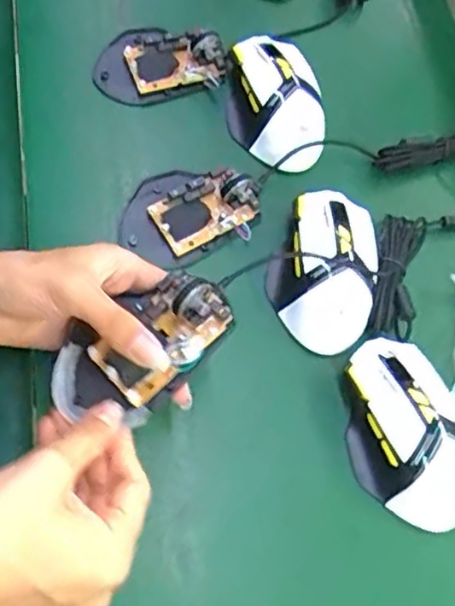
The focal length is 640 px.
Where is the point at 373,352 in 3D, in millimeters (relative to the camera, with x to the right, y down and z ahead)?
(98, 33, 450)

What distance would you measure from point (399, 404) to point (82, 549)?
22.4 centimetres

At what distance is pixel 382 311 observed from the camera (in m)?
0.46

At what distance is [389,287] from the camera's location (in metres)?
0.46

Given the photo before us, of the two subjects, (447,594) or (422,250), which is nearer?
(447,594)

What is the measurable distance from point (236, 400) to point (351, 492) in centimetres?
9.3

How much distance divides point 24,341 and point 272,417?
0.17 m

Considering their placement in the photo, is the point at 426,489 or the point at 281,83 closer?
the point at 426,489

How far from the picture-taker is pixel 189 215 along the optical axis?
46.5cm

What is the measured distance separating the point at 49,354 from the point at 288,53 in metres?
0.31

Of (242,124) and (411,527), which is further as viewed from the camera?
(242,124)

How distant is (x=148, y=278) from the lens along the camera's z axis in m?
0.38

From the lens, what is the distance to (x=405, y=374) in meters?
0.44

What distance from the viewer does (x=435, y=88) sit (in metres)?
0.59

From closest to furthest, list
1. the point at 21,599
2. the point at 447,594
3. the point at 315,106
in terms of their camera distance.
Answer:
the point at 21,599
the point at 447,594
the point at 315,106

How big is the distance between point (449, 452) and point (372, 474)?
49 millimetres

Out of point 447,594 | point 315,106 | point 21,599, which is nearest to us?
point 21,599

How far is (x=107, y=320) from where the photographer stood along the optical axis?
336 mm

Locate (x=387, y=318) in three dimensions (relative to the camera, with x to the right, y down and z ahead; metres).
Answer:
(0.111, 0.010, 0.466)

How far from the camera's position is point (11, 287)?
0.34 metres

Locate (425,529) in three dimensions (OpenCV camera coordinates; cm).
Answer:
(12.3, 14.2, 43.0)

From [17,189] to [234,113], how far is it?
181 mm

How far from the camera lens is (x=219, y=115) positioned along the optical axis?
1.673 feet
